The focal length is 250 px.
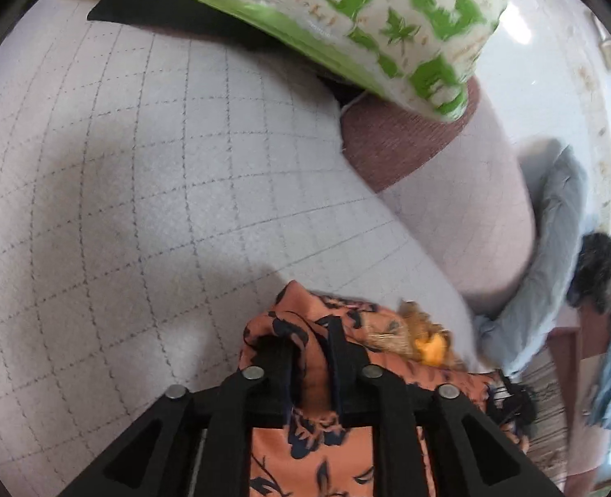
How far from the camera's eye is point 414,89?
0.143 metres

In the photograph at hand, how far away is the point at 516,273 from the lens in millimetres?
392

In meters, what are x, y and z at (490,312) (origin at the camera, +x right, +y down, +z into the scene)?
(0.436, 0.146, 0.464)

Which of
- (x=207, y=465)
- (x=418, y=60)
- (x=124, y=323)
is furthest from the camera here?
(x=418, y=60)

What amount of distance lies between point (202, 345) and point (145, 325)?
3.2cm

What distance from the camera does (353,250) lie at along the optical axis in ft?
0.745

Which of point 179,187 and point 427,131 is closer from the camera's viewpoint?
point 179,187

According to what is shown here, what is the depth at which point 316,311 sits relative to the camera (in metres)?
0.132

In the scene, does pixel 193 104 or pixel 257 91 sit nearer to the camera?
pixel 193 104

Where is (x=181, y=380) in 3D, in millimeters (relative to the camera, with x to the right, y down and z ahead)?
(-63, 65, 102)

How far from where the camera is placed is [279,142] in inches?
7.91

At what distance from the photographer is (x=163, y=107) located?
134 mm

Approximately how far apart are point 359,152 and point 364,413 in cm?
29.2

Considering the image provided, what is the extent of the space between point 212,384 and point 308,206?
0.148 metres

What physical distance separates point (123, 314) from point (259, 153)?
0.145 m

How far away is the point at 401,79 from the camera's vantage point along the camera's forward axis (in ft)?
0.462

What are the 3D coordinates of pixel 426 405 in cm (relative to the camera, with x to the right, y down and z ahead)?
(3.9, 5.0, 6.2)

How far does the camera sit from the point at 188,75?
5.97 inches

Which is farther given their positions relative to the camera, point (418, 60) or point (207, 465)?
point (418, 60)

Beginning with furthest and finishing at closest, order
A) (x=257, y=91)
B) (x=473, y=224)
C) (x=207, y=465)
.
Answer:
1. (x=473, y=224)
2. (x=257, y=91)
3. (x=207, y=465)

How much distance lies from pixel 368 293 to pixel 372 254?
0.045m

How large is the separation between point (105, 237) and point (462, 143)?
0.370 meters

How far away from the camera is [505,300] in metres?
0.429
